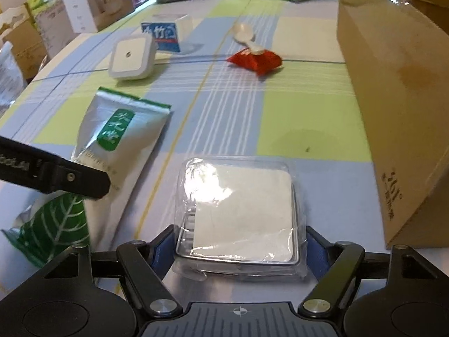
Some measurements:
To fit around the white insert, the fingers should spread 49mm.
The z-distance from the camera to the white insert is 131mm.
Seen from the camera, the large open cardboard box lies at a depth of 114mm.
